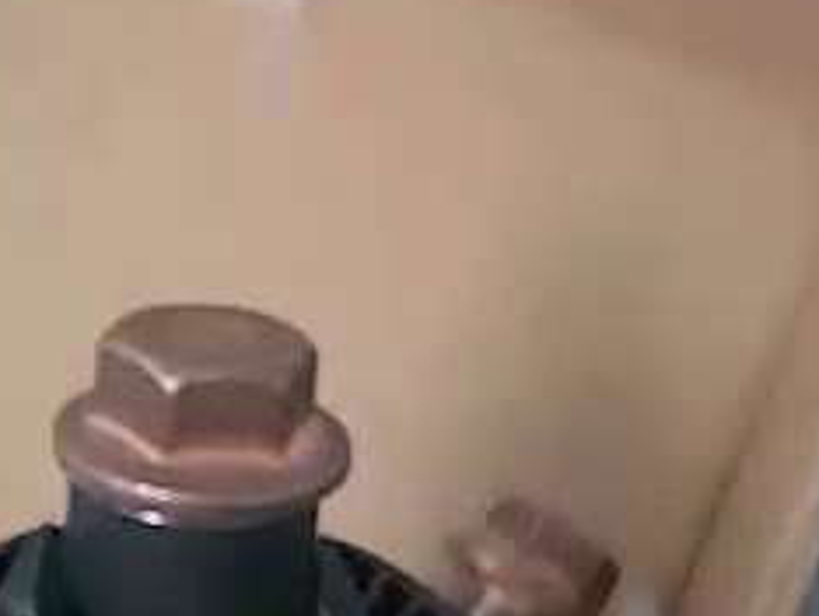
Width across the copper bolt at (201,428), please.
~1.9 centimetres
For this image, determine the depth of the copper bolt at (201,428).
~10.6 centimetres
